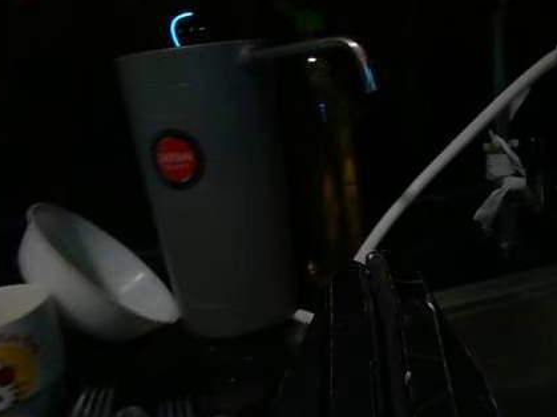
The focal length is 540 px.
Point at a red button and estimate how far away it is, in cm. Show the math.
Pixel: (177, 160)
Edge pixels: (177, 137), (177, 183)
Size in the image = 183 − 137 = 46 px
True size ≈ 3.5 cm
Depth = focal length × true size ÷ size in the image = 540 × 3.5 ÷ 46 = 41.1 cm
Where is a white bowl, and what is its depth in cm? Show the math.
Pixel: (130, 312)
Edge pixels: (28, 224), (149, 330)
Size in the image = √((149 − 28)² + (330 − 224)²) = 161 px
True size ≈ 12.3 cm
Depth = focal length × true size ÷ size in the image = 540 × 12.3 ÷ 161 = 41.3 cm
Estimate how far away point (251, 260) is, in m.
0.435
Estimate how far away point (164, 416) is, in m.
0.315
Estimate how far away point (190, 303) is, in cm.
44.4
